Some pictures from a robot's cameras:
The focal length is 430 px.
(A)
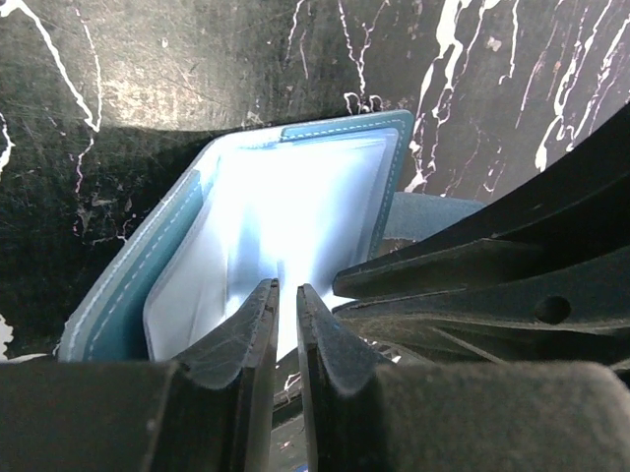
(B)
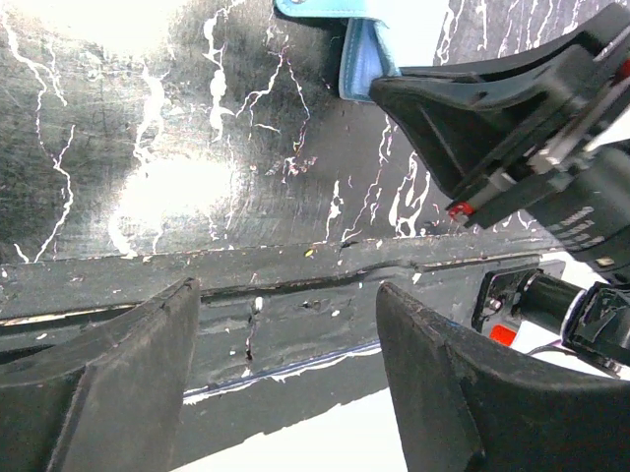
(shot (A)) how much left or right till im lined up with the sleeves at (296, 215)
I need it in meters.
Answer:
Estimate: 0.004 m right.
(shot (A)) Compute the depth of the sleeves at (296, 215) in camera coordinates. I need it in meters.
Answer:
The depth is 0.154 m.
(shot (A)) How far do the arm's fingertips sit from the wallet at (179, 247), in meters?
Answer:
Around 0.044 m to the wallet at (179, 247).
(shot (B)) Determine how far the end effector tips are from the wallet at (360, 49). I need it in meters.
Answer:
Approximately 0.165 m.
